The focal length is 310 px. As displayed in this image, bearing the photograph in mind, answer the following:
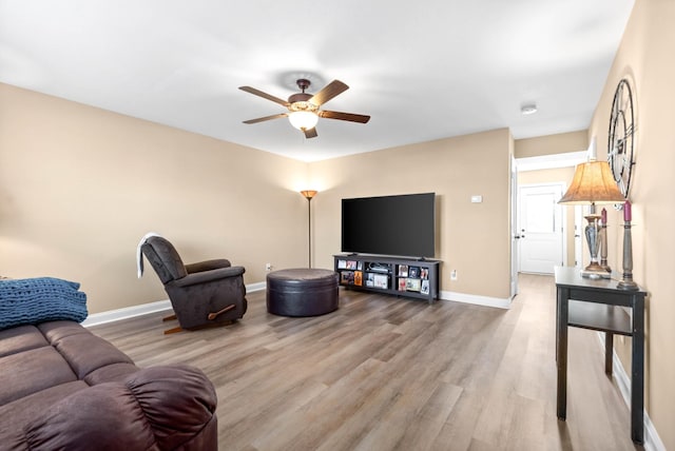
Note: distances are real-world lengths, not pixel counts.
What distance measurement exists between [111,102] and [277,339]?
120 inches

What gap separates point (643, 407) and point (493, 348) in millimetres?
1189

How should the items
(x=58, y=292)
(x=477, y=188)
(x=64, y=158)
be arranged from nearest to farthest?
(x=58, y=292)
(x=64, y=158)
(x=477, y=188)

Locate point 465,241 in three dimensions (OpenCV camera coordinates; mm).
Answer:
(1822, 232, 4367)

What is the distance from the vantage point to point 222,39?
7.13 ft

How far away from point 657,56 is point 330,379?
261 centimetres

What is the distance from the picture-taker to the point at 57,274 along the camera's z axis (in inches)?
123

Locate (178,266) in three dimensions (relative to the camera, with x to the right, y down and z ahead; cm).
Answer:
(-157, 40, 304)

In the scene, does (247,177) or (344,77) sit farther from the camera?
(247,177)

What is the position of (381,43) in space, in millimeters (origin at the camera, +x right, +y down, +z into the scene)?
(317, -1318, 2225)

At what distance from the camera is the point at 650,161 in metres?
1.57

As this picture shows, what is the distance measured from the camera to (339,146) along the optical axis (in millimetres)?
5062

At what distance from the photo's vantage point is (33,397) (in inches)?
36.2

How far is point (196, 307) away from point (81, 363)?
202cm

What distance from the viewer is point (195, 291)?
3.10m

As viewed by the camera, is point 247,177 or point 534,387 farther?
point 247,177

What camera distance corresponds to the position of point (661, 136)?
1.43 metres

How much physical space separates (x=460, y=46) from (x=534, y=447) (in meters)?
2.53

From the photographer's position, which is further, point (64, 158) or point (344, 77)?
point (64, 158)

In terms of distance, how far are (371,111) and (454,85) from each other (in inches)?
37.0

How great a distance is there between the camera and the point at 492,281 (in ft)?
13.5

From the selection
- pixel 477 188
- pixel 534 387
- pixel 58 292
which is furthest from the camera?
pixel 477 188

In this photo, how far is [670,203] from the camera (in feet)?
4.32
